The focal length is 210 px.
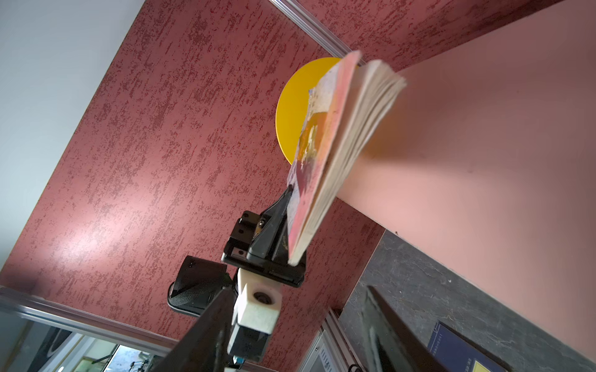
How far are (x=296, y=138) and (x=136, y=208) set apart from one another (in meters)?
0.53

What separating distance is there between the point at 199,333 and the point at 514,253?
0.16 meters

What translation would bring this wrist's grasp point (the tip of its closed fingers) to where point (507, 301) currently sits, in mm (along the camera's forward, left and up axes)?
(12, -110, -7)

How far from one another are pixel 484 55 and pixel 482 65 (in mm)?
12

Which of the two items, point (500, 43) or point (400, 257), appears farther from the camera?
point (400, 257)

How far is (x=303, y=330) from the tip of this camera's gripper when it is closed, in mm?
834

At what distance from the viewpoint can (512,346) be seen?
36.9 cm

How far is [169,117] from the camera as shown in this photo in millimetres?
578

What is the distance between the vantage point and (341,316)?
73.2cm

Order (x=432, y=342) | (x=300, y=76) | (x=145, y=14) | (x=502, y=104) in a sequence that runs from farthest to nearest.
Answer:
(x=145, y=14), (x=432, y=342), (x=300, y=76), (x=502, y=104)

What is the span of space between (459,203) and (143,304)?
0.82 metres

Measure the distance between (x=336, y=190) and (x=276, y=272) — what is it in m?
0.15

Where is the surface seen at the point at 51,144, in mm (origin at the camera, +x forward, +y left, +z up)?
(524, 612, 86)

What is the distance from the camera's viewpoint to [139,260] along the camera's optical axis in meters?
0.61

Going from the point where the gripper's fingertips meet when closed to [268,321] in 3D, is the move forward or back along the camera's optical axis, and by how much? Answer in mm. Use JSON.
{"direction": "forward", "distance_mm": 76}

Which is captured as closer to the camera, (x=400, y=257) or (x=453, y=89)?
(x=453, y=89)

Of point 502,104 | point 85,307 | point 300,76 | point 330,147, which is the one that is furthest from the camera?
point 85,307

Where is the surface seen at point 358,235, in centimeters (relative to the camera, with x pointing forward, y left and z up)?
(78.0, -23.8, -19.0)

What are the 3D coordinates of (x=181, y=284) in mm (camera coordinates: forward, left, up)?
(270, 146, -125)

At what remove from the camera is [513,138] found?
0.453 ft

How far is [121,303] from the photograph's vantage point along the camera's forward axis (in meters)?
0.61

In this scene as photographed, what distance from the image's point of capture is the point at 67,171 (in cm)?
53.8

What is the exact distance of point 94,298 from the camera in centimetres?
59.3

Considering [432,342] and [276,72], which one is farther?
[276,72]

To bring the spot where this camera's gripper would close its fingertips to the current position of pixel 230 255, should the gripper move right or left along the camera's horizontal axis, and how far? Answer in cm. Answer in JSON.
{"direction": "left", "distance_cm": 7.5}

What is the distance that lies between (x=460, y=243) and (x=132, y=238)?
0.74m

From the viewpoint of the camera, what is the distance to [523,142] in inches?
5.21
